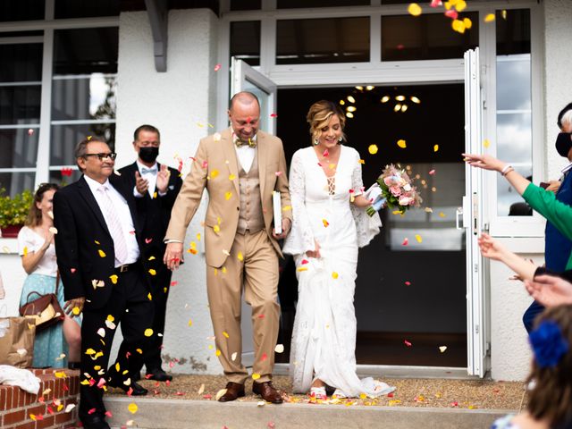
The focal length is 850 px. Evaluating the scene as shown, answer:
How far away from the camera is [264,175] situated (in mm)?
5789

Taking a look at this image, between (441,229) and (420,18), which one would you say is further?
(441,229)

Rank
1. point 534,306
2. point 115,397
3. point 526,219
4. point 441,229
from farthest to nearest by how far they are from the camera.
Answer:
point 441,229, point 526,219, point 115,397, point 534,306

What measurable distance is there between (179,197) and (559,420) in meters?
3.98

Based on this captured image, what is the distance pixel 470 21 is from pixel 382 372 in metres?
3.05

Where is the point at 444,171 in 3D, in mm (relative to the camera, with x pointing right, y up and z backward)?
(2500, 683, -13406)

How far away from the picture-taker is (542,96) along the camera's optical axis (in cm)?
699

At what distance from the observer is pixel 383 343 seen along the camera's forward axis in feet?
36.2

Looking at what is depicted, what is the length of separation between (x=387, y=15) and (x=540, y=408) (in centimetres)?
562

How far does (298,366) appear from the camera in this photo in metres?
5.90

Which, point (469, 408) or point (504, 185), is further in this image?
point (504, 185)

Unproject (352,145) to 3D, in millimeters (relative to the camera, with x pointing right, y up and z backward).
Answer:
(1034, 1075, -13211)

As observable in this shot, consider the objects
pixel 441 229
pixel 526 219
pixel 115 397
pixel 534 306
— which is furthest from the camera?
pixel 441 229

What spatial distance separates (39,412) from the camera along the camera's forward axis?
5.15 metres

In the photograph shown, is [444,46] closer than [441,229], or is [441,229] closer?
[444,46]

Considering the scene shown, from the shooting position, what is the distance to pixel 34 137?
25.6ft

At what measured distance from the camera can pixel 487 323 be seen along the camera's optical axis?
6.80m

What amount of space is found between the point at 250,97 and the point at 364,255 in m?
7.89

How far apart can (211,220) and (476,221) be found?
2012 millimetres

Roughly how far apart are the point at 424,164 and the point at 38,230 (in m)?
8.15

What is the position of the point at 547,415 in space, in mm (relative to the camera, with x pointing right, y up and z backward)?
(661, -507, -2150)

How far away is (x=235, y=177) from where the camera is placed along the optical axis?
18.8ft

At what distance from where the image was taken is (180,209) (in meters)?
5.74
